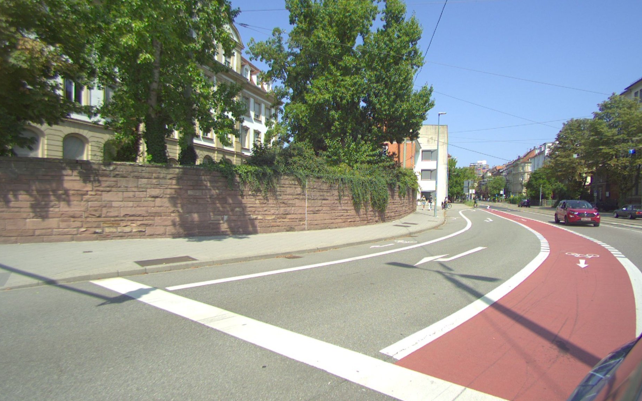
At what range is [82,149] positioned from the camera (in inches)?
1022

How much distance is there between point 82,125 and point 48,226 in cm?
1937

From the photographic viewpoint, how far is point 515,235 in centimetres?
1517

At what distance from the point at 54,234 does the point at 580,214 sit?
86.5 ft

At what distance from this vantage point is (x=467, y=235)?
15.4 metres

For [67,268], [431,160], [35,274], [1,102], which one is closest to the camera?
[35,274]

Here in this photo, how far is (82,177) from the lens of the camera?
10.2m

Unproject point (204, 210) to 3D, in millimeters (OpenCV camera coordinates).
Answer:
(-4090, 345, 12140)

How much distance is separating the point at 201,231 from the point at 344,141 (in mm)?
16027

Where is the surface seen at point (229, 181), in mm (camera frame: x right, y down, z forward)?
(-3234, -643, 12298)

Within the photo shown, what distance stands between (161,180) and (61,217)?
2860 millimetres

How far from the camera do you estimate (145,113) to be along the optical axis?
11.5 m

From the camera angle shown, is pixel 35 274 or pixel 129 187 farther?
pixel 129 187

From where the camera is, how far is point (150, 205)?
1122 cm

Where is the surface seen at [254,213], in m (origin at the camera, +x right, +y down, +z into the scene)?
(-2.57, 0.47, 13.30)

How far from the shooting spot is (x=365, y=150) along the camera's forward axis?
25.0m

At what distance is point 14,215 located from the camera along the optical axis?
9.63 m

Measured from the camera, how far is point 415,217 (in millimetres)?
25634

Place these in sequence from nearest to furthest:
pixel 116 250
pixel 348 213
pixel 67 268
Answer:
pixel 67 268 < pixel 116 250 < pixel 348 213

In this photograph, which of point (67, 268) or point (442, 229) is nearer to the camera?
point (67, 268)

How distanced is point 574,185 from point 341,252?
221 ft

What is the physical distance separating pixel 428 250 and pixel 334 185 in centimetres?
646

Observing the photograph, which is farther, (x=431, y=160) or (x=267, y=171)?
(x=431, y=160)
